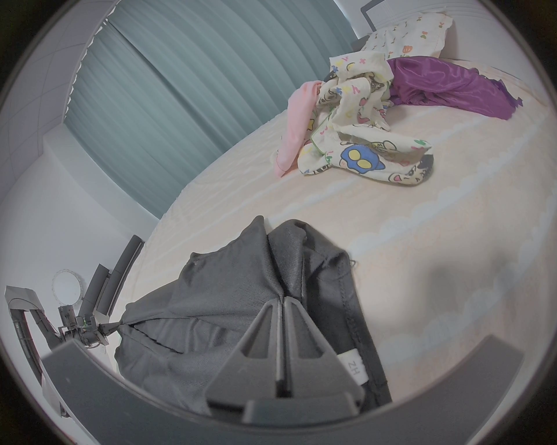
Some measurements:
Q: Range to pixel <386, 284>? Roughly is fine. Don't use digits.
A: eighty-one millimetres
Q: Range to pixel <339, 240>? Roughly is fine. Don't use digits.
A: one hundred twenty-one millimetres
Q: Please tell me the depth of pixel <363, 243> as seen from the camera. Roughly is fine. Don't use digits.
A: one hundred six millimetres
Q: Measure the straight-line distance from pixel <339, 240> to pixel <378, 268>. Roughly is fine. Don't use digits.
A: forty millimetres
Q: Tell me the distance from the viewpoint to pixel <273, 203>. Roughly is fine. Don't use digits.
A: two hundred ten millimetres
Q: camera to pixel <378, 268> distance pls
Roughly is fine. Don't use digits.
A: ninety millimetres
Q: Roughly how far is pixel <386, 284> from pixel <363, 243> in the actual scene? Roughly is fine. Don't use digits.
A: thirty-five millimetres
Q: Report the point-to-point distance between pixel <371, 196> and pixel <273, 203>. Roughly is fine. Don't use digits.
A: one hundred twenty-six millimetres
